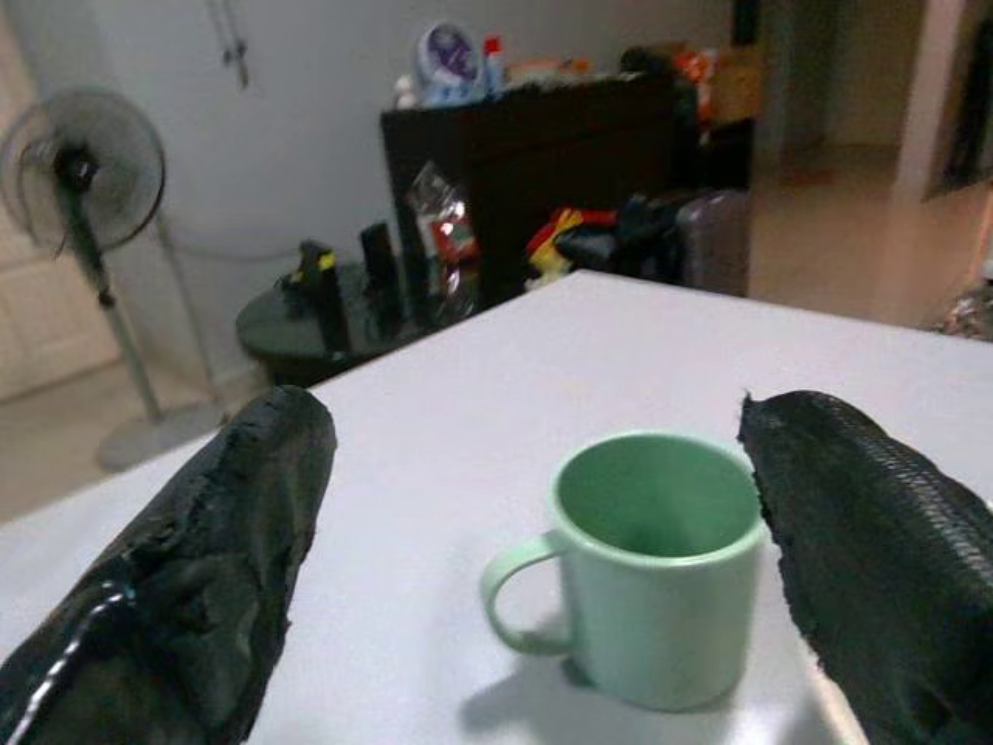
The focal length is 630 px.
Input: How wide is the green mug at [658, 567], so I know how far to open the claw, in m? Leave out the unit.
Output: 0.091
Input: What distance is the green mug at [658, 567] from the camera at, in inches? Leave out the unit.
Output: 8.4
